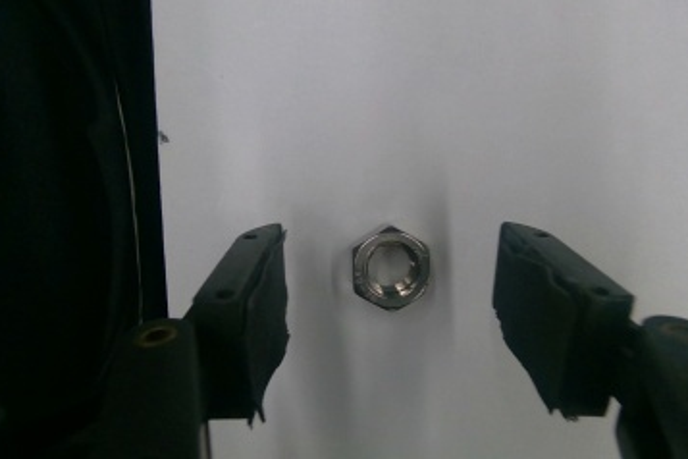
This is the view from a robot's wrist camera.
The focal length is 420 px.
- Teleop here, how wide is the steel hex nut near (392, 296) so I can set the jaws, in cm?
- 2.1 cm
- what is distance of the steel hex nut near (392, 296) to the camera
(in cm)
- 11.8 cm
